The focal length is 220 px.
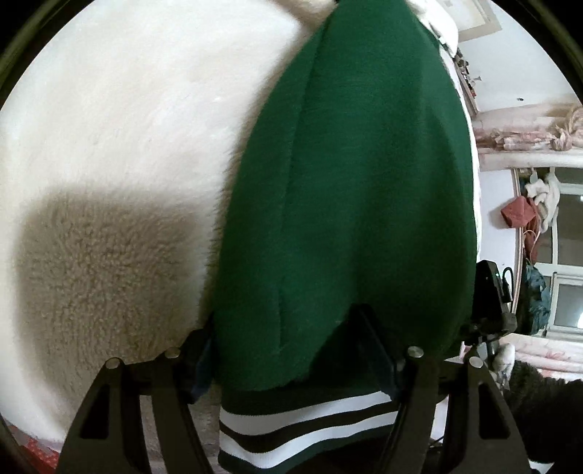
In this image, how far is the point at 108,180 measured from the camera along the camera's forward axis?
7.9cm

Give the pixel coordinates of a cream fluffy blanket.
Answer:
(128, 128)

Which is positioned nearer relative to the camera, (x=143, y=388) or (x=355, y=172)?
(x=143, y=388)

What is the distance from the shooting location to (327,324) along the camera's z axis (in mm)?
123

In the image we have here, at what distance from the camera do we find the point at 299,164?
119 mm

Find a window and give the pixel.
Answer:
(568, 263)

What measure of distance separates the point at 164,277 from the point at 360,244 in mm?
114

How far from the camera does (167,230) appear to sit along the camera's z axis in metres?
0.100

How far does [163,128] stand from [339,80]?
0.118 m

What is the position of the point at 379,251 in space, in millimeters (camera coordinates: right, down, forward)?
(56, 4, 139)

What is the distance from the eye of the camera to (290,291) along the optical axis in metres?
0.114

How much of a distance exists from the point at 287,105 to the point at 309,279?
0.098 metres

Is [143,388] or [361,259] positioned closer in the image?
[143,388]

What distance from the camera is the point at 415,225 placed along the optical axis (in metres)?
0.150

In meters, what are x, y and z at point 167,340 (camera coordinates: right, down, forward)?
(-0.067, 0.051, 0.098)

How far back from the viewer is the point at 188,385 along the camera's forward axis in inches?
2.61

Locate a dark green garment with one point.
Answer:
(357, 190)

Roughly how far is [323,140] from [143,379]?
15.2 cm

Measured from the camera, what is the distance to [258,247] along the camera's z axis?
10.5 centimetres

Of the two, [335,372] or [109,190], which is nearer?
[109,190]
